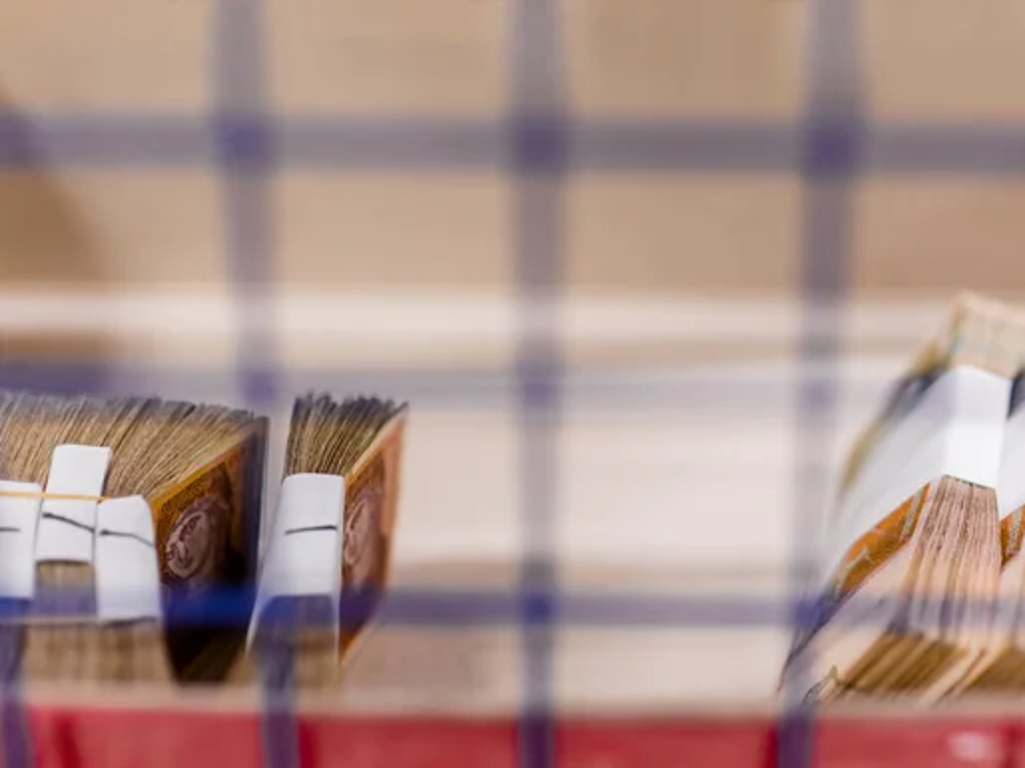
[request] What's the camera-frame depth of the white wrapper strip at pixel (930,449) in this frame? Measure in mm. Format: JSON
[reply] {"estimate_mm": 667}
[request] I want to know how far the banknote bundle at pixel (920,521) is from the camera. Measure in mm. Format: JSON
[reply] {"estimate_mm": 618}
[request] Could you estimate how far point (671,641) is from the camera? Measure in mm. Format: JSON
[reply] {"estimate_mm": 738}
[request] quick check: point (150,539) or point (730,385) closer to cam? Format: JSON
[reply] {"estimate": "point (150,539)"}
